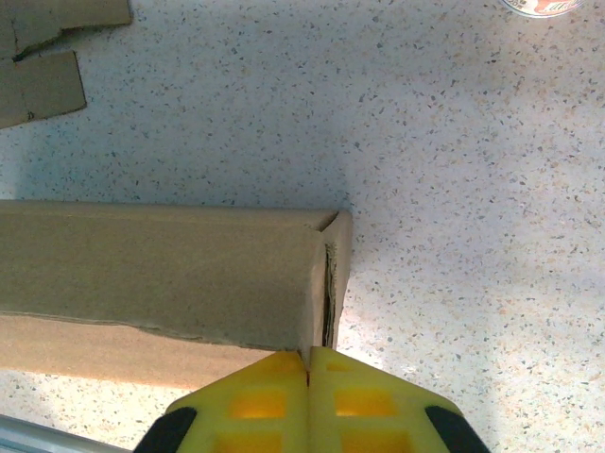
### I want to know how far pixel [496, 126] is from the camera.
24.4 centimeters

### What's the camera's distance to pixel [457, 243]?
25.8 centimeters

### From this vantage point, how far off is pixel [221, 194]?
28.0 centimeters

